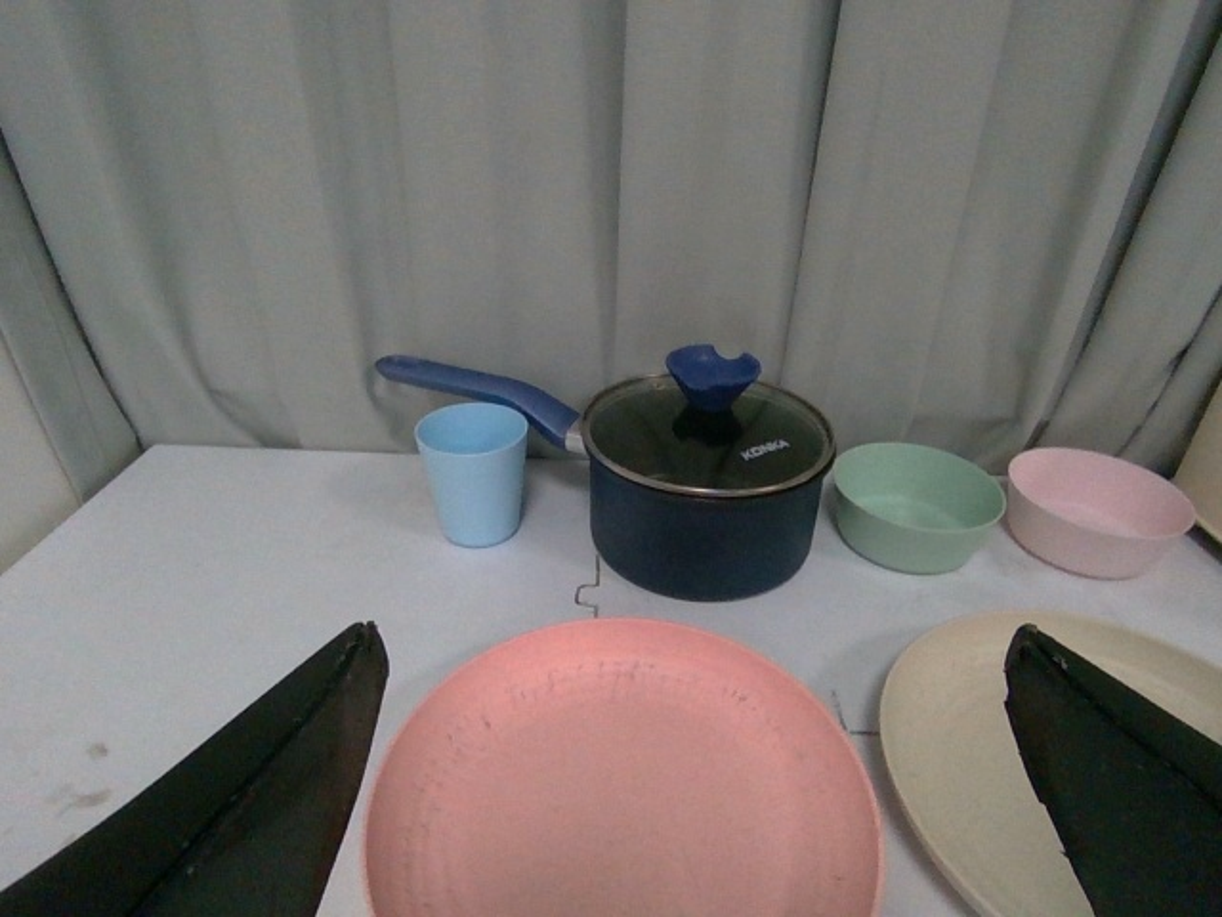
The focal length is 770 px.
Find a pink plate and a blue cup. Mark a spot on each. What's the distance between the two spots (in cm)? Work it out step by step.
Pink plate: at (613, 765), depth ≈ 38.8 cm
Blue cup: at (489, 505), depth ≈ 53.0 cm
Offset in the image plane ≈ 15.2 cm
Depth offset = 53.0 − 38.8 = 14.2 cm
Distance = √(offset in the image plane² + depth offset²) = √(15.2² + 14.2²) = 20.8 cm
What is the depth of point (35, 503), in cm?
55.7
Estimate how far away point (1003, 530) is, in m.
0.585
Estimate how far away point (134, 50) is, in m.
0.475
